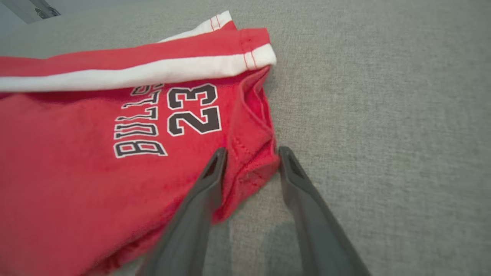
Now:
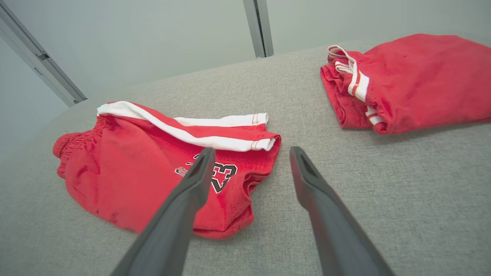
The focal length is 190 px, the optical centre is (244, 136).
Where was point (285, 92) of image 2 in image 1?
out of view
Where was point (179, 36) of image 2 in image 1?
out of view
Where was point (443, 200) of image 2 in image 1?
out of view
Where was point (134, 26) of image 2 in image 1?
out of view
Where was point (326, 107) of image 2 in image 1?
out of view
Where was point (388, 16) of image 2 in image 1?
out of view
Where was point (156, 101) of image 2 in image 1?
hidden
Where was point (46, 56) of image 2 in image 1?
out of view
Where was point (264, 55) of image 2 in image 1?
out of view
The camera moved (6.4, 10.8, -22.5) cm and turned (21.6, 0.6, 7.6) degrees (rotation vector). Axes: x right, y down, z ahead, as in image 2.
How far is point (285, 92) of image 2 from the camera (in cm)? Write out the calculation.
In image 1: out of view, so can't triangulate
Depth ≈ 28.3 cm
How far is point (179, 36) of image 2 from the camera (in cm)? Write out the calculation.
In image 1: out of view, so can't triangulate
Depth ≈ 76.8 cm
